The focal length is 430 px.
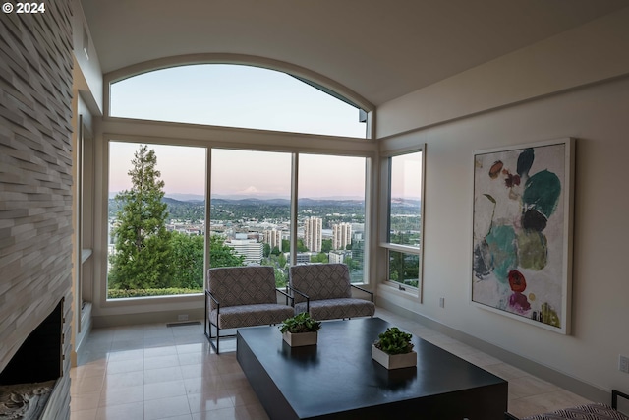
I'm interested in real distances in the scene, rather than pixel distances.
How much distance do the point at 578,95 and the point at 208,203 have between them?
14.4 feet

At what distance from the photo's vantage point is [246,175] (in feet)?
20.2

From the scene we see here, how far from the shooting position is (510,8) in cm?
368

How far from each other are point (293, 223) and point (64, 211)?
398 centimetres

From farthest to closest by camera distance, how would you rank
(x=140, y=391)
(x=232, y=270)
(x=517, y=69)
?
(x=232, y=270), (x=517, y=69), (x=140, y=391)

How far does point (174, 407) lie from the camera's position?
3.31 metres

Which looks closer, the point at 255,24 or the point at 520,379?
the point at 520,379

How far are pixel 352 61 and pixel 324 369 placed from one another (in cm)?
392

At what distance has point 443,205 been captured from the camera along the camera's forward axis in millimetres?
5402

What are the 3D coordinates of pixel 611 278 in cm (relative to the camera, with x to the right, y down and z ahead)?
(240, 56, 349)

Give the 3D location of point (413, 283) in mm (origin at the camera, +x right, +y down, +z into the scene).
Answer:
(1397, 1043, 6125)

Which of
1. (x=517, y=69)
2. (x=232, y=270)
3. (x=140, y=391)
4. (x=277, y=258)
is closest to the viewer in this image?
(x=140, y=391)

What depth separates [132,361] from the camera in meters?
4.23

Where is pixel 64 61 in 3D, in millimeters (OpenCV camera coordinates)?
(-1455, -864, 2520)

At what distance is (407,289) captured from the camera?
624 centimetres

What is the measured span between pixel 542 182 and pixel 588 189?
1.34ft

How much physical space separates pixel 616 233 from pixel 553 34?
5.91 feet

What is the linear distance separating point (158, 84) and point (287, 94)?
5.80 ft

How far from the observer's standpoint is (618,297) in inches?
135

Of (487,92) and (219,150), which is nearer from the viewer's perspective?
(487,92)

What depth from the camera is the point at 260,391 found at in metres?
3.25

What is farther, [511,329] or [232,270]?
[232,270]

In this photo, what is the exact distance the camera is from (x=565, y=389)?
3.81m
